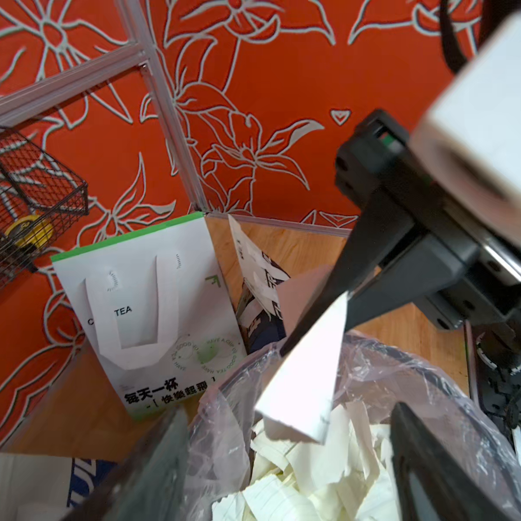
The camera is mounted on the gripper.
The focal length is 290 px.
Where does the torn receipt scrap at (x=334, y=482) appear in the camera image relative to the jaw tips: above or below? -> below
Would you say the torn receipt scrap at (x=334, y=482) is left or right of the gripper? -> right
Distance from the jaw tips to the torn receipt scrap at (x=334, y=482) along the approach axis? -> about 8.2cm
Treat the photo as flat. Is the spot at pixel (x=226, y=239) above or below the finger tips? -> above
